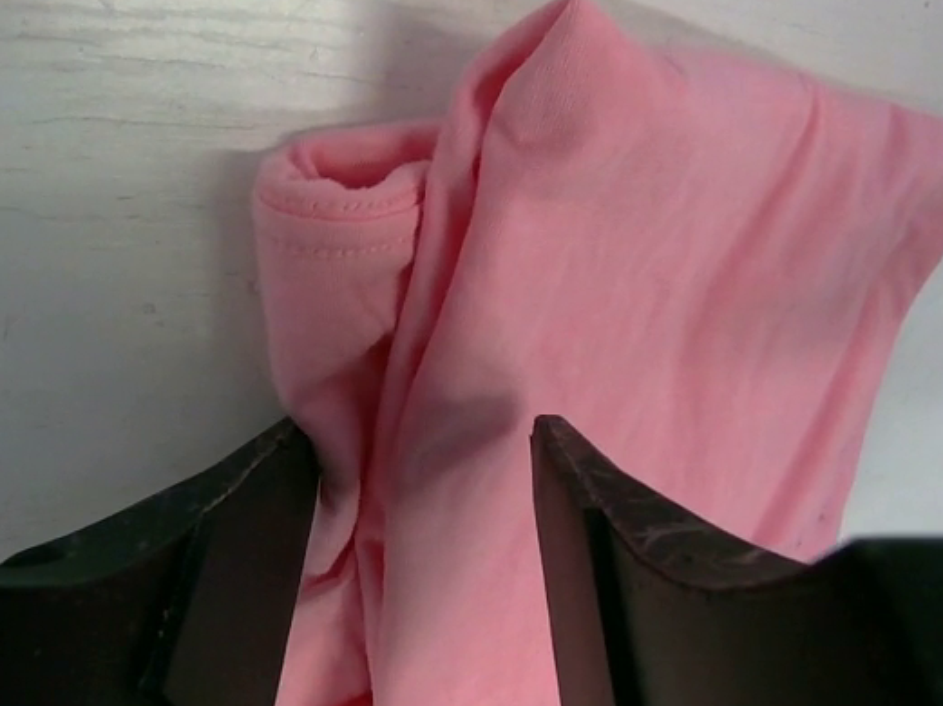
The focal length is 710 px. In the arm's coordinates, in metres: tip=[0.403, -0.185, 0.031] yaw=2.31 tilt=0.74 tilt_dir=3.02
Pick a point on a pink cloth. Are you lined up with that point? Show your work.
Pink cloth: pixel (641, 252)
Spot straight below the gripper: (420, 429)
Gap right in the picture ≈ 0.056 m
Gap up in the picture ≈ 0.030 m
Picture right, in the arm's axes = (cos(yaw), sin(yaw)) = (cos(2.31), sin(2.31)) = (-0.674, 0.739)
Picture up, in the arm's axes = (-sin(yaw), cos(yaw)) = (-0.739, -0.674)
Move = gap right * picture right + gap up * picture up = 0.056 * (-0.674, 0.739) + 0.030 * (-0.739, -0.674) = (-0.060, 0.021) m
New position = tip + move = (0.403, -0.185) + (-0.060, 0.021) = (0.343, -0.164) m
Length of the move = sqrt((-0.060)^2 + 0.021^2) = 0.064 m
Lined up (within 0.02 m)? 0.064 >= 0.02, so no
